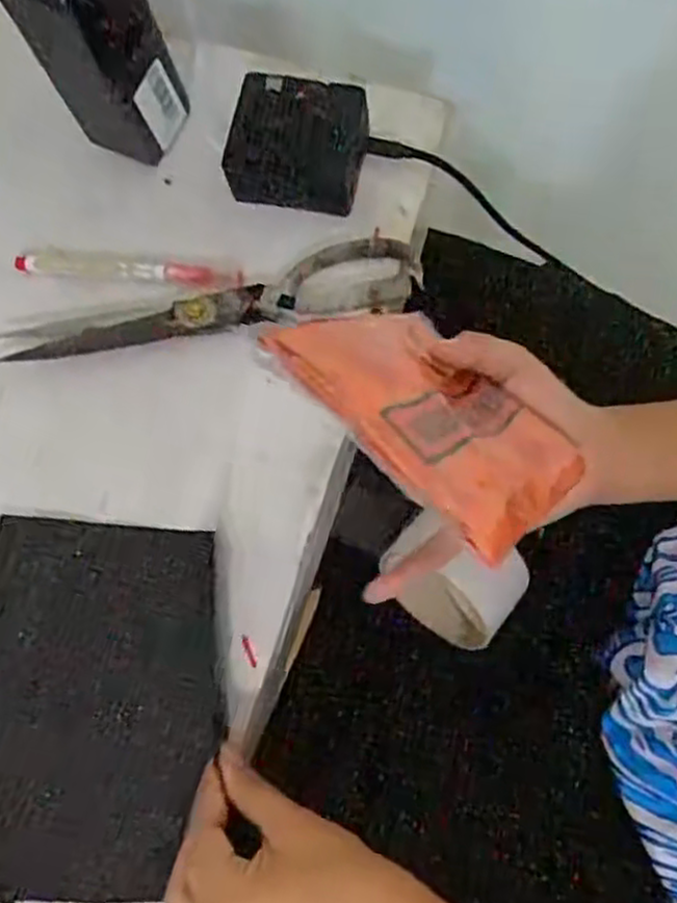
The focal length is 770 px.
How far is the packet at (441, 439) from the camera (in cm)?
32.0
